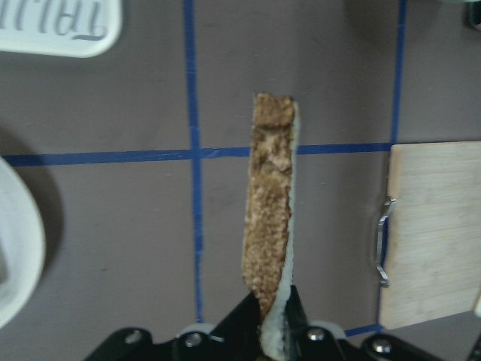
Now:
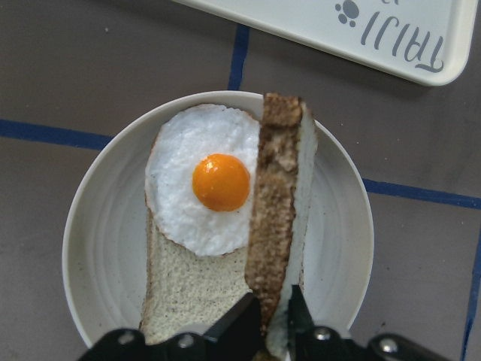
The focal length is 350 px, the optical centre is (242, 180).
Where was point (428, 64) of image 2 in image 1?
[88, 33]
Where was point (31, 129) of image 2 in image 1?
out of view
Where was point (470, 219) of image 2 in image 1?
[177, 170]
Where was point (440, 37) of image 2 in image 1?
[96, 3]
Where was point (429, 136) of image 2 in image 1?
[110, 103]
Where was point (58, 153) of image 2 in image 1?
out of view
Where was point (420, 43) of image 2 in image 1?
[72, 14]
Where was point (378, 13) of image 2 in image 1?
out of view
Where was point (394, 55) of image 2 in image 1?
[43, 32]
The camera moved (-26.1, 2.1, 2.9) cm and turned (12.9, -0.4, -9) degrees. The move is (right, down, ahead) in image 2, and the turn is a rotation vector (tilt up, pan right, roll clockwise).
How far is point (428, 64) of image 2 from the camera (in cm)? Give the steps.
Same point in image 1: (88, 33)
Lens distortion: small
With the camera's turn undone = (88, 33) rotated by (-12.9, 0.4, 9) degrees = (119, 99)
Parallax in x = 119 - 428 = -309 px
Pixels from centre = 119 - 242 = -123 px
Depth = (focal length · move right - pixels from centre · move ahead) / parallax = (350 · (-26.1) - (-123) · 2.9) / (-309) = (-9135 - (-356.7)) / (-309) = -8778.3 / (-309) = 28.4 cm
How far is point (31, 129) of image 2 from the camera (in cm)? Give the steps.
Same point in image 1: out of view, so can't triangulate
Depth by eye ≈ 20.7 cm
